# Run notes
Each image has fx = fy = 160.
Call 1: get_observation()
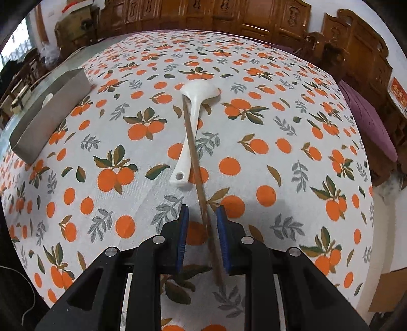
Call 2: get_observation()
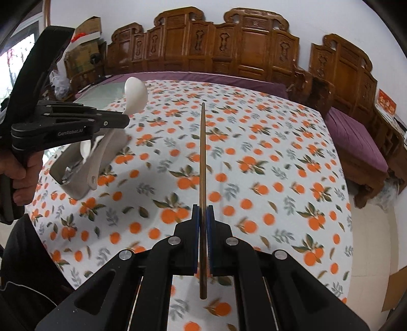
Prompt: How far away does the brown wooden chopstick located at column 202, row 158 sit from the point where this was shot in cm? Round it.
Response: About 15cm from the camera.

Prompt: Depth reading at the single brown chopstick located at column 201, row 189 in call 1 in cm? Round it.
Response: The camera is 14cm from the single brown chopstick located at column 201, row 189 in call 1.

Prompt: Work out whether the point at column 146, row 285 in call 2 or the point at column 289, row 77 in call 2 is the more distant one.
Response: The point at column 289, row 77 in call 2 is the farther one.

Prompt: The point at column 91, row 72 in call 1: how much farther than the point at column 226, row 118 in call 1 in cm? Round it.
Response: Roughly 9cm farther from the camera.

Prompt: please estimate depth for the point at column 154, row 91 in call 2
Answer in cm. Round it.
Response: Looks like 58cm.

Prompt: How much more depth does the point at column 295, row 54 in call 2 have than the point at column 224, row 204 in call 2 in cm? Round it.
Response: 53cm, approximately.

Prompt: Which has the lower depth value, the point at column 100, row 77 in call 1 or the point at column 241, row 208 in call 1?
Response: The point at column 241, row 208 in call 1 is nearer.

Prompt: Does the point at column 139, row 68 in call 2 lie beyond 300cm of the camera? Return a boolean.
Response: False

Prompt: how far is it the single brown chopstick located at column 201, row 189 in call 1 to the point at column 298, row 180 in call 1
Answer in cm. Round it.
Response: Just about 10cm.

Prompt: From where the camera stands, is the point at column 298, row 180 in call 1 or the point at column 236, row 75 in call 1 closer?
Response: The point at column 298, row 180 in call 1 is closer.

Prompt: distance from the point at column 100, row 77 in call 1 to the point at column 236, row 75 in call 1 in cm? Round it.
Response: Roughly 30cm.

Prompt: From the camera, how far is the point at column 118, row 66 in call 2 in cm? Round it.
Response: 138cm.

